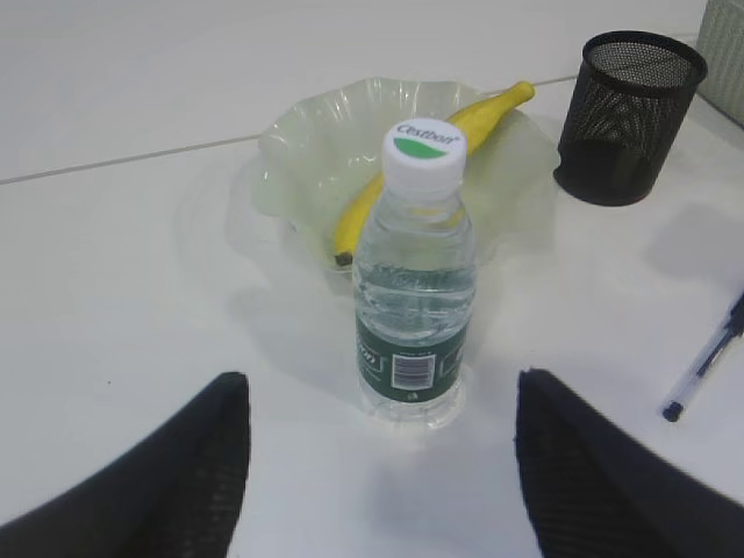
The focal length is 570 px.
Projected onto the approach axis, the distance from the fingertips to the pen comes to 22.5 centimetres.
Projected onto the approach axis, the distance from the fingertips to the light green ruffled plate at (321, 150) comes to 35.3 centimetres.
Projected onto the approach axis, the distance from the fingertips to the banana comes to 33.8 centimetres.
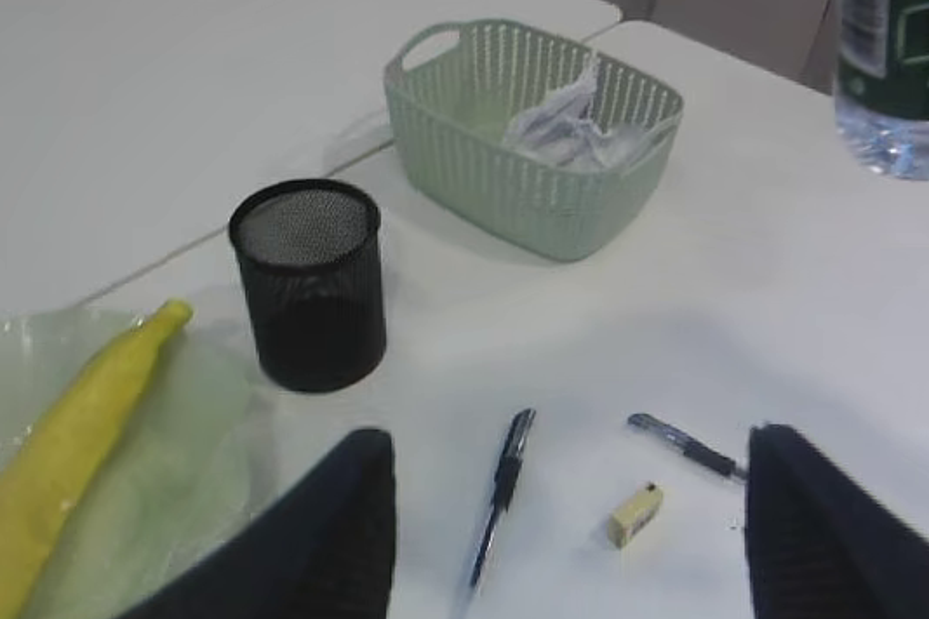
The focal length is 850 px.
Projected onto the approach axis, the distance from the fingertips to the yellow banana comes to 26.9 centimetres.
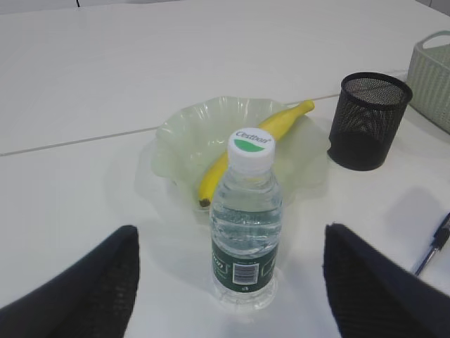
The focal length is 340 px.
Projected onto the approach axis, the distance from the fingertips to the bottle comes to 11.9 centimetres.
